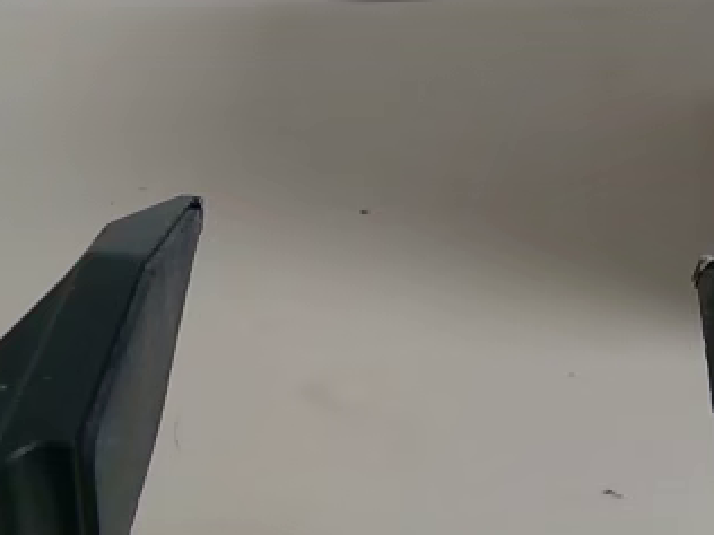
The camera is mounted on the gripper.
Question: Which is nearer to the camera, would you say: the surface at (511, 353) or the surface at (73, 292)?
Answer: the surface at (73, 292)

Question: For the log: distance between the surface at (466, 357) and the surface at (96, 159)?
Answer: 15.2 centimeters

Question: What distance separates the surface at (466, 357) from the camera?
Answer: 21.3 centimeters

